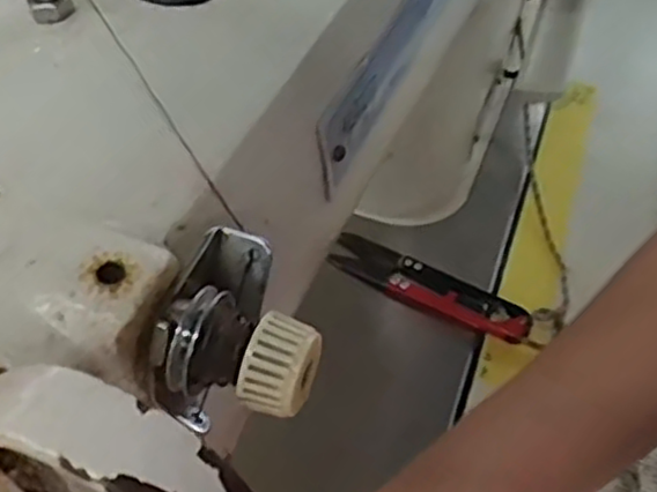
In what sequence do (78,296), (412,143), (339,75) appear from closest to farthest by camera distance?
1. (78,296)
2. (339,75)
3. (412,143)

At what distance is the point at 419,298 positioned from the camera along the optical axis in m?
0.392

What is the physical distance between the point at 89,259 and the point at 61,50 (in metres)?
0.049

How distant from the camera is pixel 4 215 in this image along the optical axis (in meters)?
0.120

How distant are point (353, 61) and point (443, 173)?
27.2 centimetres

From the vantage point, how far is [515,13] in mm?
494

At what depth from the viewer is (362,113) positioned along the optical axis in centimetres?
18.7

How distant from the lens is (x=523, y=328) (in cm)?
37.6

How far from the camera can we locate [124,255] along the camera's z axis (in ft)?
0.382

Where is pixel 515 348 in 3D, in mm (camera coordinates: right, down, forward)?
(87, 48, 378)

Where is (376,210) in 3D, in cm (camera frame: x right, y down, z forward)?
(2.6, -1.9, 43.2)

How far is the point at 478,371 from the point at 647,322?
0.466 ft

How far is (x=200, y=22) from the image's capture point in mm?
156

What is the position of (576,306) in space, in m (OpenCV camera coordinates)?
(0.119, 0.029, 0.392)

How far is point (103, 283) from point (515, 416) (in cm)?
15.6

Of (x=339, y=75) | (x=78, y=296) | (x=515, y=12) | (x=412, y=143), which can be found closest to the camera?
(x=78, y=296)

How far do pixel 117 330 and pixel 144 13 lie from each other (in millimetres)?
73

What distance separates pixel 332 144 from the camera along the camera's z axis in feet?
0.577

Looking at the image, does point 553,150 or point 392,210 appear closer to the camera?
point 392,210

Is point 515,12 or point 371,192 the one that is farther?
point 515,12

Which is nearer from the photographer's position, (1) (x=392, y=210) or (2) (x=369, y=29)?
(2) (x=369, y=29)

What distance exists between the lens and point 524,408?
0.236 meters

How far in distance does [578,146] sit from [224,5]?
0.390 meters
